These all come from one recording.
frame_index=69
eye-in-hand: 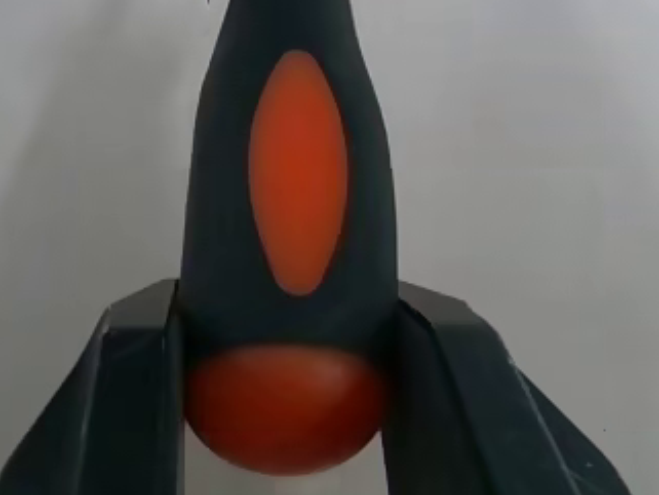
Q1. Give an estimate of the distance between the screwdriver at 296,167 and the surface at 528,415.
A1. About 3.6 cm

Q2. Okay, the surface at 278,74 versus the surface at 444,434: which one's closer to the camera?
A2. The surface at 444,434

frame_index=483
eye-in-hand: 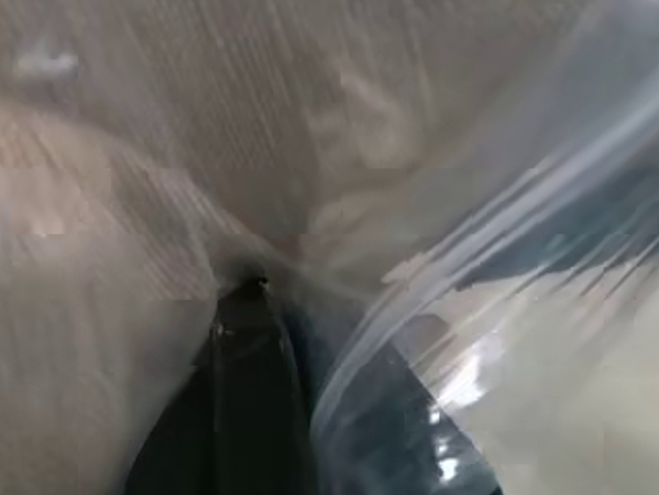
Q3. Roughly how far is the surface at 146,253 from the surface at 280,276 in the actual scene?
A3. About 1.5 cm

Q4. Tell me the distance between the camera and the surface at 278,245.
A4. About 9.3 cm

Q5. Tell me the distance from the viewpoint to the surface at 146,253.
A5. About 8.3 cm

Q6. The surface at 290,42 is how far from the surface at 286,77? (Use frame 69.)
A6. About 0.6 cm

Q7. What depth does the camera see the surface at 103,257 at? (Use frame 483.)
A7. About 8.2 cm

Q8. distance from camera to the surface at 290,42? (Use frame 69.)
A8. About 9.8 cm

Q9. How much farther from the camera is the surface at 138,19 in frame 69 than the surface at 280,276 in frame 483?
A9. 9.9 cm

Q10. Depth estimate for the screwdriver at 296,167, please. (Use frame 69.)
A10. About 8.9 cm

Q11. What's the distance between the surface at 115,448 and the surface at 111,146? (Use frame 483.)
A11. About 3.2 cm

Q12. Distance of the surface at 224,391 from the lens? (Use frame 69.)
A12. About 8.1 cm

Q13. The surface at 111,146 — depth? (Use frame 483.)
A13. About 8.5 cm

